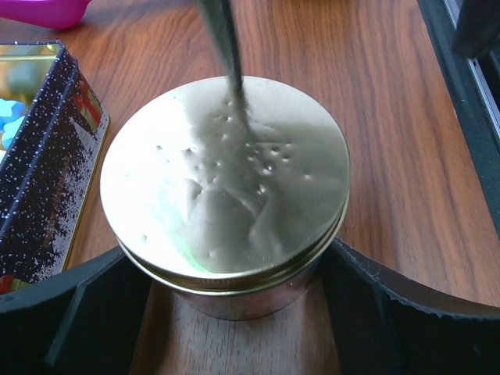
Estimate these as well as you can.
breadth of the round gold metal lid at pixel (216, 193) = 3.1 inches
viewer distance to the round gold metal lid at pixel (216, 193) = 3.7 inches
